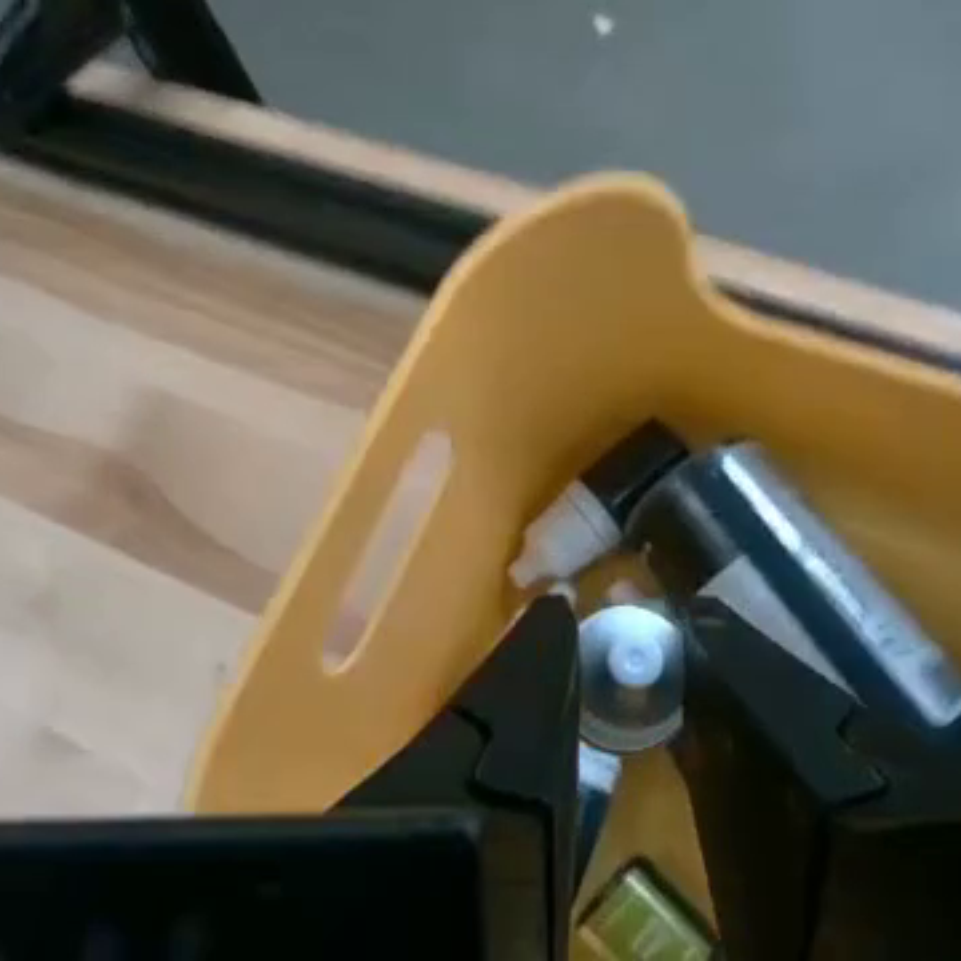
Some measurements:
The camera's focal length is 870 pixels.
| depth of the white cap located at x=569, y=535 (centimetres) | 18.9 |
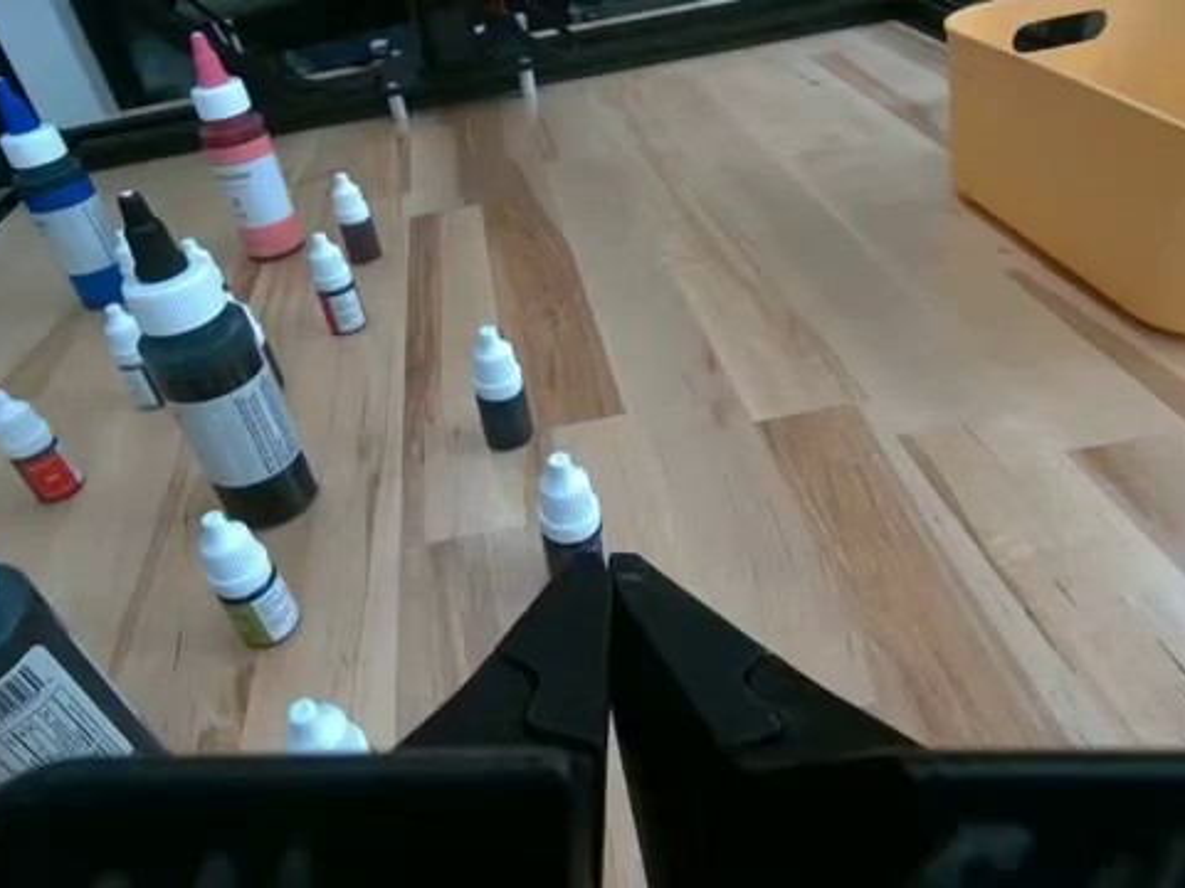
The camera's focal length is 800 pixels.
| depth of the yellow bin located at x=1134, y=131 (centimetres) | 26.8 |
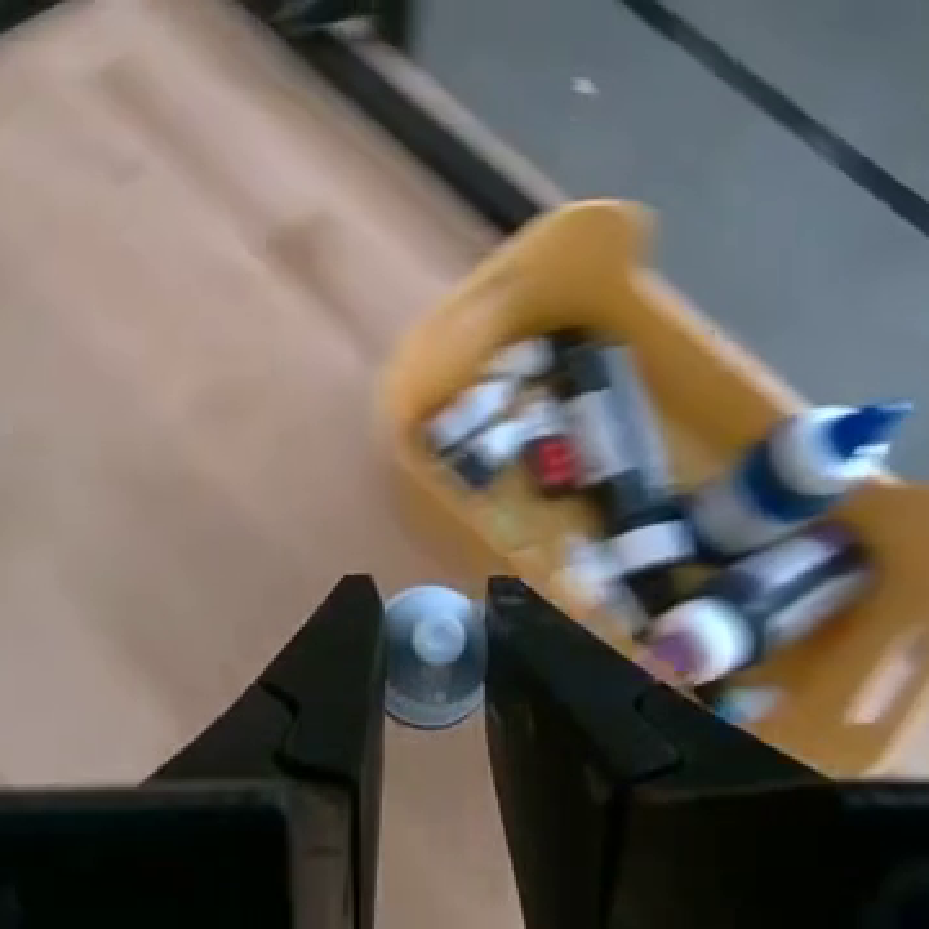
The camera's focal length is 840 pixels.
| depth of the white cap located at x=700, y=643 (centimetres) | 29.3 |
